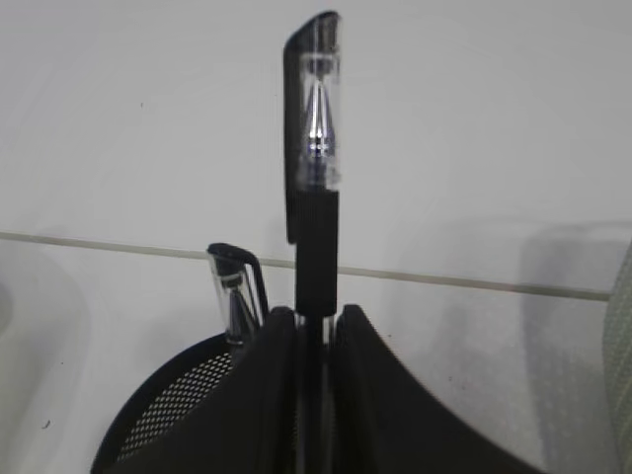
The depth of the holder at 163,420 is 141 mm.
Measured from the camera, the black pen at 316,197 is 104 mm away.
When the point at 6,292 and the point at 148,395 are compared by camera distance, the farther is the point at 6,292.
In camera coordinates, the point at 276,440 has a depth of 73 mm.
